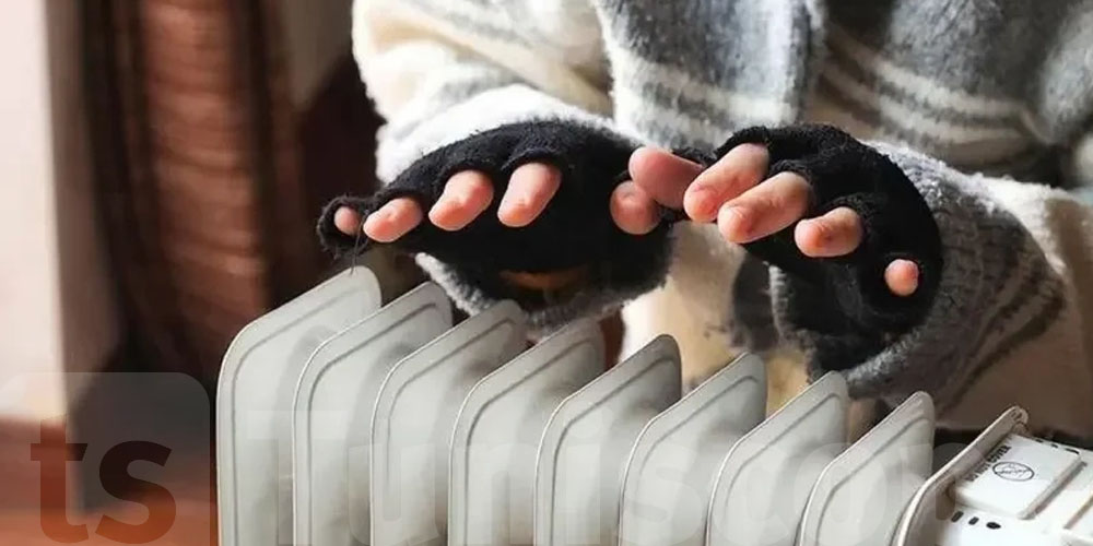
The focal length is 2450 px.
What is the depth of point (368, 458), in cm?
109.6
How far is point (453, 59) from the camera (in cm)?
114.7
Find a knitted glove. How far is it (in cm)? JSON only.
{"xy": [541, 238], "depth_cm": 105.7}
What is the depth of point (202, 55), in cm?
136.0
